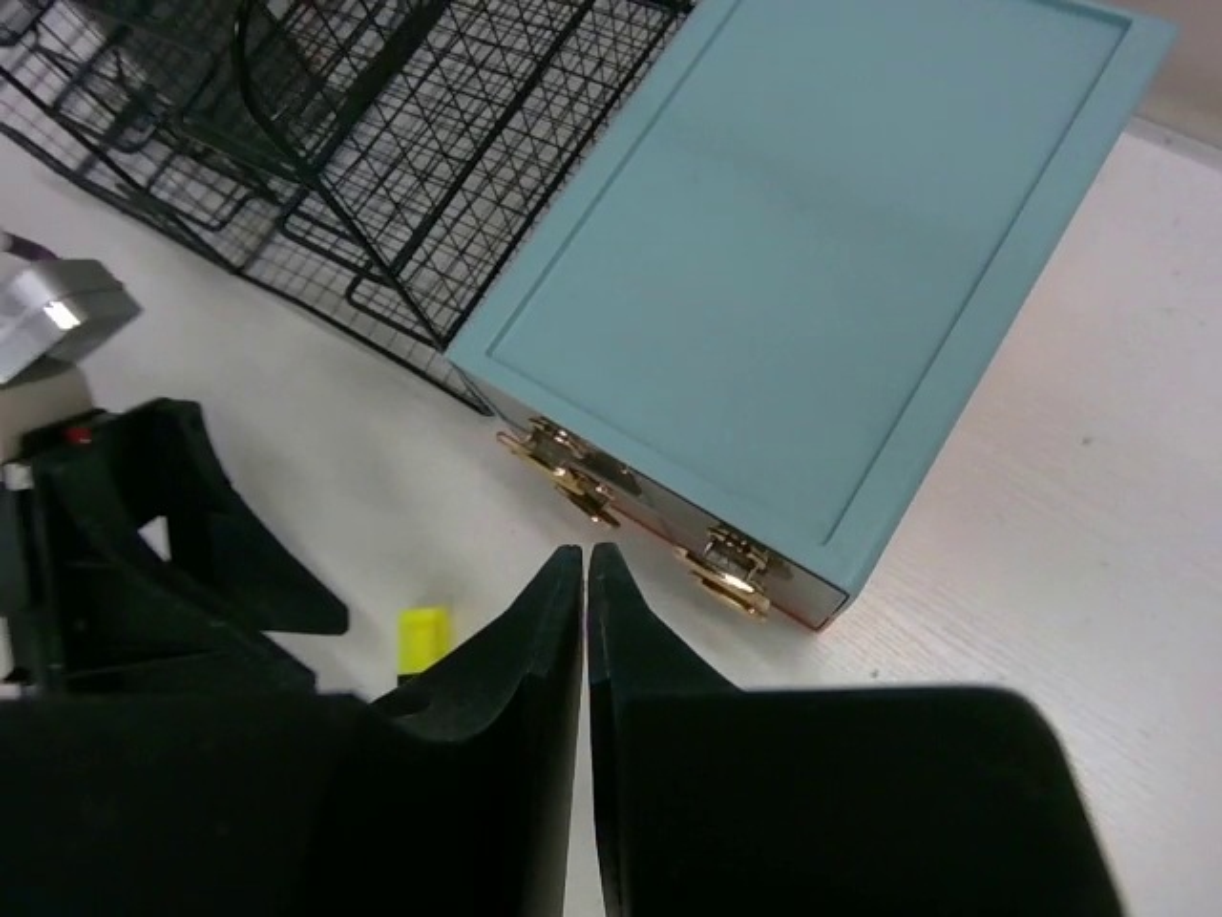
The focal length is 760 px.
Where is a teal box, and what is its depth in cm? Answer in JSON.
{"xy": [753, 319], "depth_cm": 25.5}
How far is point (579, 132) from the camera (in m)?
0.474
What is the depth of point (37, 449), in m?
0.261
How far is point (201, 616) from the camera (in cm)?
26.6
